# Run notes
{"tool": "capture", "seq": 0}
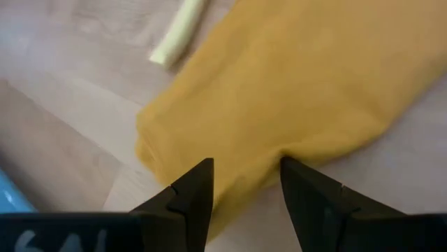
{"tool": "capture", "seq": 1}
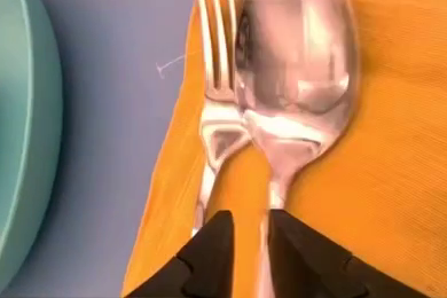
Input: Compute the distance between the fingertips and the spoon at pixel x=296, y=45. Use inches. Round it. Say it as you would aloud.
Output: Two inches.
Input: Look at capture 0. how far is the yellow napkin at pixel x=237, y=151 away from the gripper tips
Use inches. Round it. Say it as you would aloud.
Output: One inch.
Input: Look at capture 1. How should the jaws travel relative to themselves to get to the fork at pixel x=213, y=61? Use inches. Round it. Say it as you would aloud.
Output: Left zero inches, up two inches, forward two inches.
